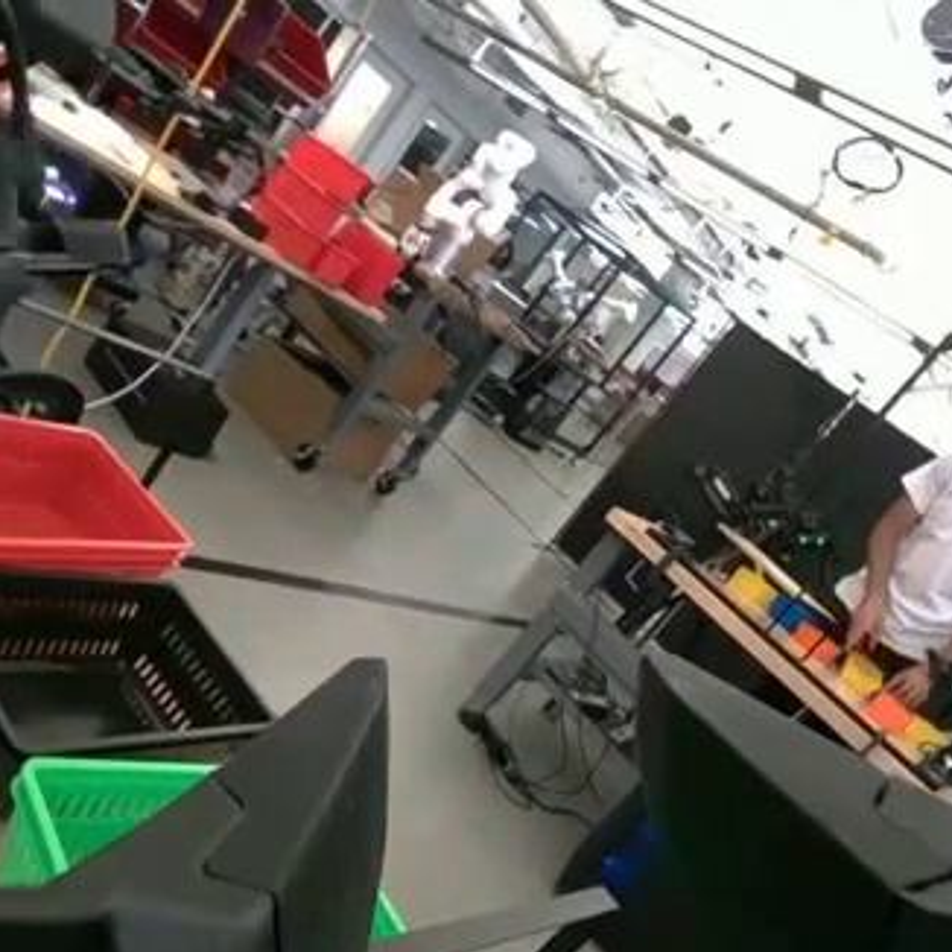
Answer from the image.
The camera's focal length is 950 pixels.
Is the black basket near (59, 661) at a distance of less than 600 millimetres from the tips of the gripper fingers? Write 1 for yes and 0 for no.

1

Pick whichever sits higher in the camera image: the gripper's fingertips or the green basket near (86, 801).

the gripper's fingertips

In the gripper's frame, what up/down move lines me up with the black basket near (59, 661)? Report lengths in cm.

17.5 down

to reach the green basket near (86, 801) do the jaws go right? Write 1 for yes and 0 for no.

0

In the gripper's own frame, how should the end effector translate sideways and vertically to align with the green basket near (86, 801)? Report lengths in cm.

13.2 left, 15.7 down

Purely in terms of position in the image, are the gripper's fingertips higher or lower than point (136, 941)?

higher

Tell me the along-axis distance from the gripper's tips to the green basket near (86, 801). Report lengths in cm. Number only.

19.1

